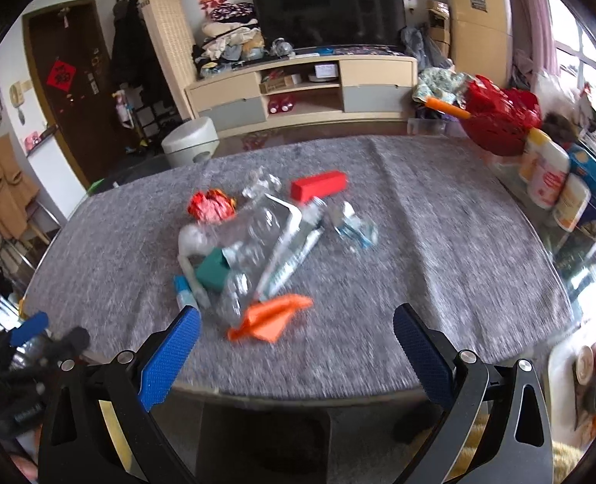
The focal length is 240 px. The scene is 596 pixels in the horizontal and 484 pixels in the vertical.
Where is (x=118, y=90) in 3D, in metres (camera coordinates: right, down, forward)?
(-1.627, -1.388, 1.362)

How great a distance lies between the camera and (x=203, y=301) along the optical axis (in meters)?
0.22

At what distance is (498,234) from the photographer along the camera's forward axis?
0.21 m

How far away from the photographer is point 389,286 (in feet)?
0.67

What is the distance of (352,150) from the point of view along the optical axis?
14.77 inches

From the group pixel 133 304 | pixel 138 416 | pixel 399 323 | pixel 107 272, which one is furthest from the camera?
pixel 107 272

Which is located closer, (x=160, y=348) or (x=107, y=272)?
(x=160, y=348)

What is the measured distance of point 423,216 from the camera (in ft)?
0.83

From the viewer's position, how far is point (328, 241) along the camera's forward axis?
9.93 inches

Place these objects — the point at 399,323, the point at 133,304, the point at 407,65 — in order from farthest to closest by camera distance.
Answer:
the point at 407,65 → the point at 133,304 → the point at 399,323

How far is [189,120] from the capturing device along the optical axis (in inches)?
52.97

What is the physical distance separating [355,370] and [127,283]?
0.958 ft

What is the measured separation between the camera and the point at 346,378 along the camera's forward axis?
6.23 inches

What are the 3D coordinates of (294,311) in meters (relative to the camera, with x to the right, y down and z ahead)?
(-0.003, 0.061, 0.204)

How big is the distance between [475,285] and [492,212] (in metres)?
0.13

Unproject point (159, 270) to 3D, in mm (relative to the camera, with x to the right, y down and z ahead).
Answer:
(-173, 36, 262)

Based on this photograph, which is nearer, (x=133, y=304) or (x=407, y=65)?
(x=133, y=304)

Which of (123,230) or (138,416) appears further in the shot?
(123,230)

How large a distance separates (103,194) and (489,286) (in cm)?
79.4

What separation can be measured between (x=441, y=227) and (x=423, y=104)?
1336 mm

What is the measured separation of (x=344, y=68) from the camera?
3.621 ft

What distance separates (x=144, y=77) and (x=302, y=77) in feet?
4.38

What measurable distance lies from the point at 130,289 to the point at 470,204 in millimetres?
461
